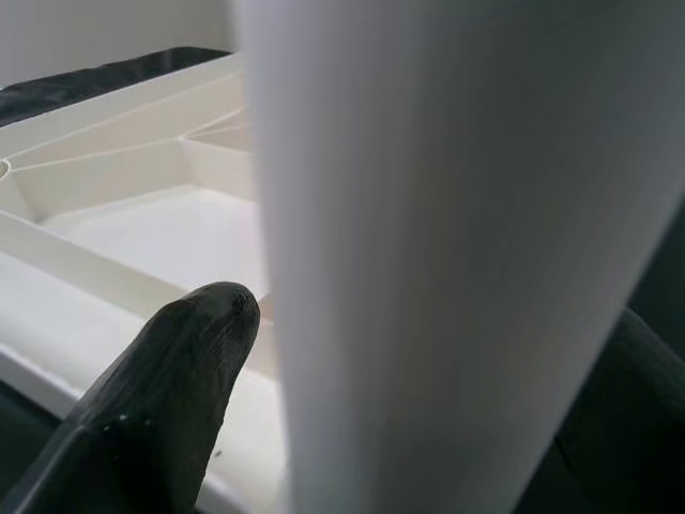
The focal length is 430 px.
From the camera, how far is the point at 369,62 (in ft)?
0.24

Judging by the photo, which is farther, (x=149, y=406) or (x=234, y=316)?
(x=234, y=316)

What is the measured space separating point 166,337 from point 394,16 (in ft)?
0.20

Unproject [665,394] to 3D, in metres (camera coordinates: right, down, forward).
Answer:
(0.045, 0.020, 0.060)

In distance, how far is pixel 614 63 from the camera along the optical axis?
0.07 meters

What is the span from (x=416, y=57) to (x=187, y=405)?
63mm

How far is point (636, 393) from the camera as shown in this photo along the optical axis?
0.06 m

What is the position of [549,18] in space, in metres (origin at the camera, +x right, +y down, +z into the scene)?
(0.028, -0.031, 0.058)

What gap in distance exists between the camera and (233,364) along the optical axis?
8.3 centimetres

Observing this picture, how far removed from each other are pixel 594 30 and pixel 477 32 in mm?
16

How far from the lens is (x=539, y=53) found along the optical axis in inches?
2.38

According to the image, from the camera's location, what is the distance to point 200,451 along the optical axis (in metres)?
0.07

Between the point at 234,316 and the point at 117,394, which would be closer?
the point at 117,394

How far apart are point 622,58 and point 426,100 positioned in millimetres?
29

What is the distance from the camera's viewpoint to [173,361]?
0.211ft

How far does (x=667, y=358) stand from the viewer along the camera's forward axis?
2.52 inches

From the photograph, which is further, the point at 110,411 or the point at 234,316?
the point at 234,316

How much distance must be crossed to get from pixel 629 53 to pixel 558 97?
0.040ft

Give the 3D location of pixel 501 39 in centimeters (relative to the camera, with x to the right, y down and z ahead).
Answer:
(2.2, -3.0, 6.0)

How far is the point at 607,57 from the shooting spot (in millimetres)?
63
